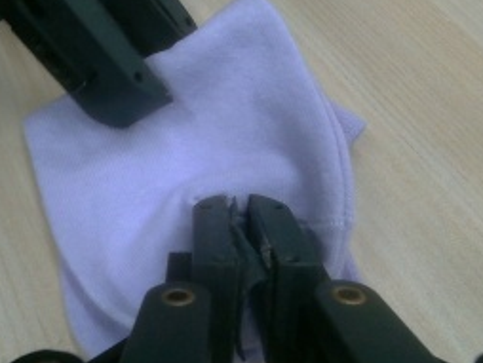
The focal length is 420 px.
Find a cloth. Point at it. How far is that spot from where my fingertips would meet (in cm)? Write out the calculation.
Where the fingertips would meet: pixel (231, 225), depth ≈ 11.2 cm
Cloth: pixel (215, 135), depth ≈ 10.5 cm
Forward = object depth - fingertip depth = 10.5 - 11.2 = -0.7 cm
Right of the fingertips ≈ -0.5 cm
Down from the fingertips ≈ -2.3 cm
Straight-line distance = √(forward² + right² + down²) = √((-0.7)² + (-0.5)² + (-2.3)²) = 2.5 cm
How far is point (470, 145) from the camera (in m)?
0.13
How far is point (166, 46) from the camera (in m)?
0.12
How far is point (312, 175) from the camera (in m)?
0.09
